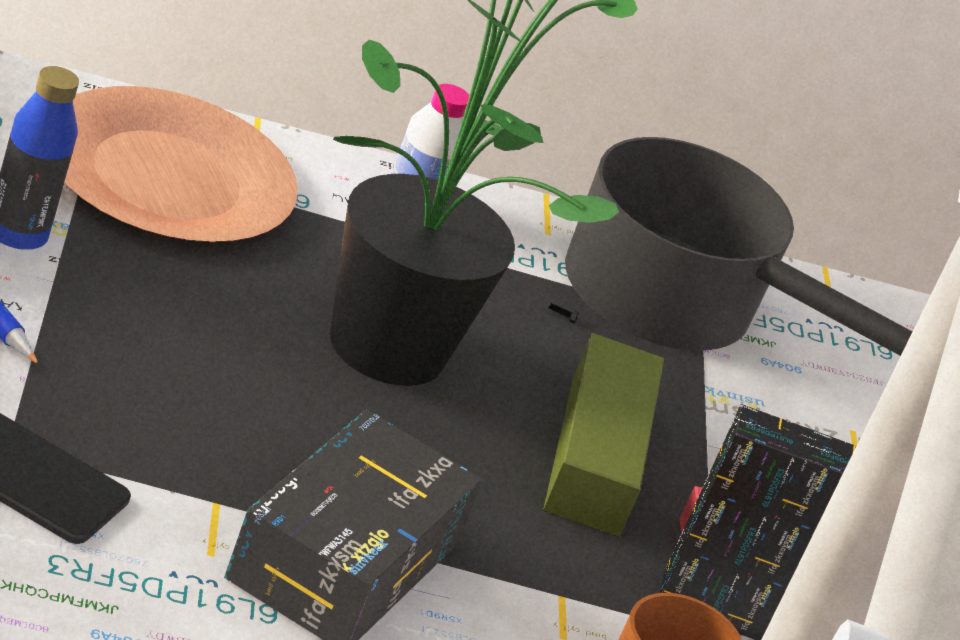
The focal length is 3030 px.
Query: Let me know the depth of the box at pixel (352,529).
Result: 2.06 metres
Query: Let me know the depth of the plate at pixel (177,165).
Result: 2.46 metres
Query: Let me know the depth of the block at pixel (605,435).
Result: 2.26 metres
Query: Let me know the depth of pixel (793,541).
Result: 2.15 metres
